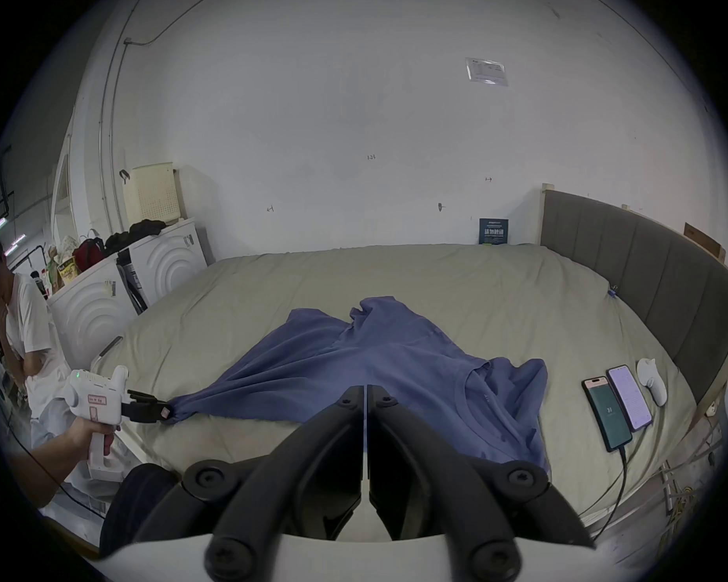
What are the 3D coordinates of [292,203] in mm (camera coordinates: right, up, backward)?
(-414, 508, -1181)

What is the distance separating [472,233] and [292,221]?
1.029 metres

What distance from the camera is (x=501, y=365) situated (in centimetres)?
32.6

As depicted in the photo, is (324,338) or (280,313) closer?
(324,338)

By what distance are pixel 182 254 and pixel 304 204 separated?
876mm

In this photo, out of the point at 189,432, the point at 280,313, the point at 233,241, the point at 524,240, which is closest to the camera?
the point at 189,432

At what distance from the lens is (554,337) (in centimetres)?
38.4

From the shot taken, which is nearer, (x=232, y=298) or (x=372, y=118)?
(x=232, y=298)

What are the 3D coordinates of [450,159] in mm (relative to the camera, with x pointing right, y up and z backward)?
(433, 663, -944)

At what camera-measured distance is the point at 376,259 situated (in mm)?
938

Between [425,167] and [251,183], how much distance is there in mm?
1013

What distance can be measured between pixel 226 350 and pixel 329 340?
0.275 m

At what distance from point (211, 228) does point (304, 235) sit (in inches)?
30.84

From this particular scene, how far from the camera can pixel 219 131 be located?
0.997m

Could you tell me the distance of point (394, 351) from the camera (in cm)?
42.3

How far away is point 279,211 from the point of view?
1.216 m

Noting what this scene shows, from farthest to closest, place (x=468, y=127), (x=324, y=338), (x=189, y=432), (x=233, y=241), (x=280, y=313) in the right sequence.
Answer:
1. (x=233, y=241)
2. (x=468, y=127)
3. (x=280, y=313)
4. (x=324, y=338)
5. (x=189, y=432)

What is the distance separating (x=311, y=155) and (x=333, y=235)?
0.476 m

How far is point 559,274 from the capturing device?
23.46 inches

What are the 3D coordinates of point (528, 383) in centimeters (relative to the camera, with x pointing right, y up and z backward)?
(27.2, -15.2, -28.2)

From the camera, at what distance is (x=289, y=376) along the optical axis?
15.33 inches

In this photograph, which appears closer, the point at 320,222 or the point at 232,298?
the point at 232,298

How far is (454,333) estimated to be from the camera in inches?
18.31
